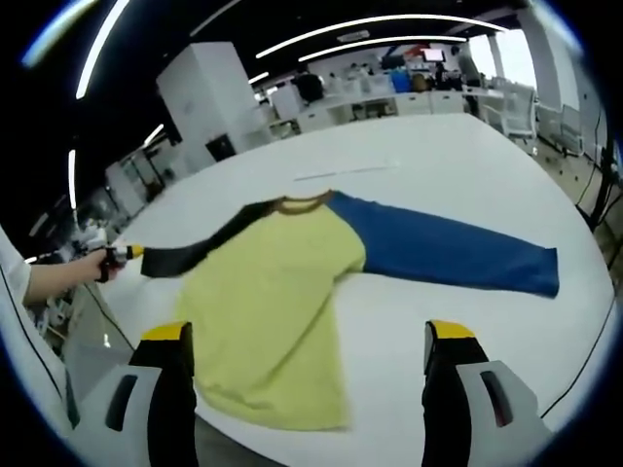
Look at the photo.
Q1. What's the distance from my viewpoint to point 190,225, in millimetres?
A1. 619 mm

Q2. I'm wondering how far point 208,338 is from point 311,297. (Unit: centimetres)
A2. 16.0 cm

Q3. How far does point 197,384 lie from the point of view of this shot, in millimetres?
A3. 187 mm

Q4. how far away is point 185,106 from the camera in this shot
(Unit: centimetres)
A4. 234.3 cm

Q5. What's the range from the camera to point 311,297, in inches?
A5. 9.8 in

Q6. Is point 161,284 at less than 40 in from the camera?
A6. yes

